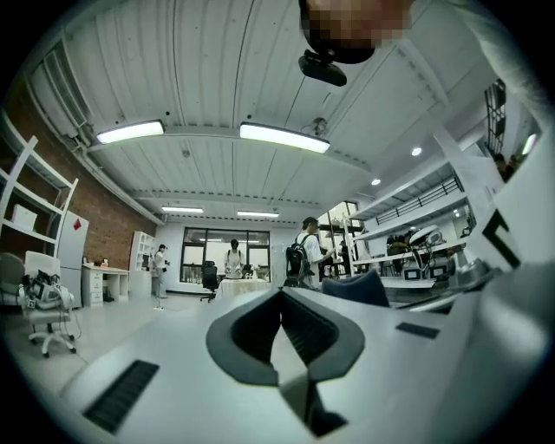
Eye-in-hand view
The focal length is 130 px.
Operator: distance camera the spot located at x=356, y=288
Use meters.
Robot: 0.11 meters
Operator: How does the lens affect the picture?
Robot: The wide fisheye lens curves straight lines and darkens the corners.
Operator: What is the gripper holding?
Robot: The gripper isn't holding anything.
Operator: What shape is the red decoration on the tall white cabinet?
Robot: Diamond
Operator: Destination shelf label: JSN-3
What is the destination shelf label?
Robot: JSN-3
